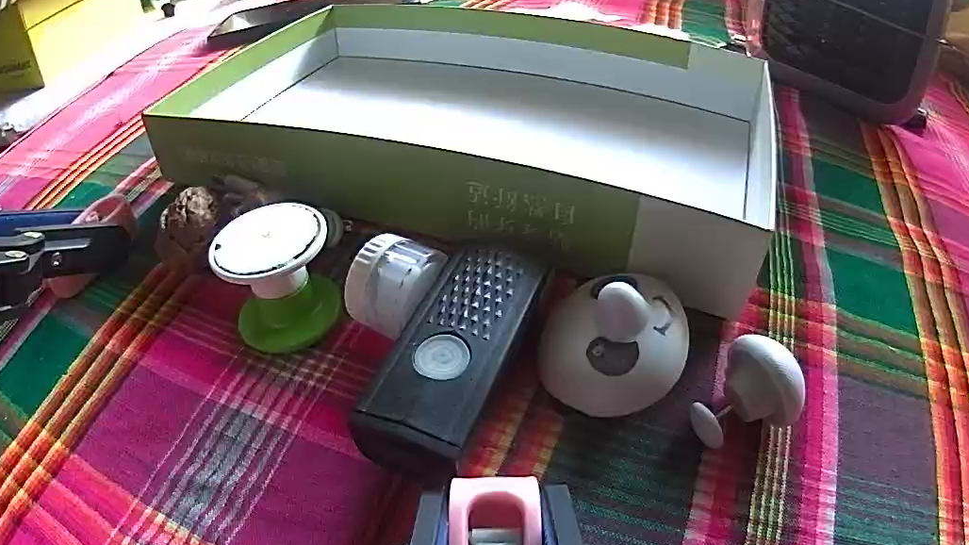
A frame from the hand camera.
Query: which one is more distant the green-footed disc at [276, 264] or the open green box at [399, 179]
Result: The open green box.
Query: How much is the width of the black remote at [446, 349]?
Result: Roughly 2.5 centimeters.
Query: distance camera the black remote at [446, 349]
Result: Roughly 13.2 centimeters.
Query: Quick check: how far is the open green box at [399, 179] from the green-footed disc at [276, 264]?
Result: Roughly 5.4 centimeters.
